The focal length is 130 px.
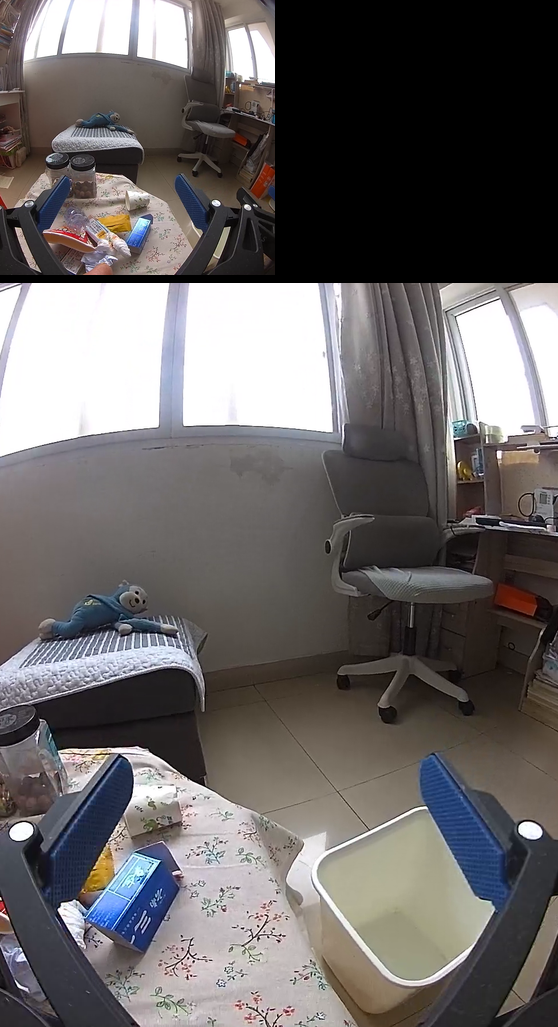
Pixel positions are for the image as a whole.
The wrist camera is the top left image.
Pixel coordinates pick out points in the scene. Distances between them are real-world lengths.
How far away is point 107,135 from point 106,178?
330mm

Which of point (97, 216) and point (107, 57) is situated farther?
point (107, 57)

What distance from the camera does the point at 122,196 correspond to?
0.486 m

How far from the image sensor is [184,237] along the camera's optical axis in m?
0.317

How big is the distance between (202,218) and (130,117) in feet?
4.388

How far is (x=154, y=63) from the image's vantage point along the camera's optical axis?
1.266 metres

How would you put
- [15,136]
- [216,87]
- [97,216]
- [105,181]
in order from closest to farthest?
[97,216] < [105,181] < [15,136] < [216,87]

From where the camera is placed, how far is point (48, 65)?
963 millimetres

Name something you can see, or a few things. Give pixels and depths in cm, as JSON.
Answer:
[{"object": "trash", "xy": [104, 237], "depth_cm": 27.2}, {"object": "table", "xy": [163, 247], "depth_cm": 28.4}]

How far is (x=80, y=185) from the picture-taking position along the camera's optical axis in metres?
0.429

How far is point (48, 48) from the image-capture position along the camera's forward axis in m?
0.927

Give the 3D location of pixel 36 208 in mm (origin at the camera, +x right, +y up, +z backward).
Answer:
(-64, -47, -56)

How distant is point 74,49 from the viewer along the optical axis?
1018 mm

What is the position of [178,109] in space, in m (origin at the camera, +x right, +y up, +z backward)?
(0.495, 0.336, -1.493)

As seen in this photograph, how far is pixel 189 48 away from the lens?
4.281 ft

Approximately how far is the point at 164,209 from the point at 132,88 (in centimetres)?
115.1

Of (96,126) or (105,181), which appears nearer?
(105,181)

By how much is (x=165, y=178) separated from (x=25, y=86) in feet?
5.660
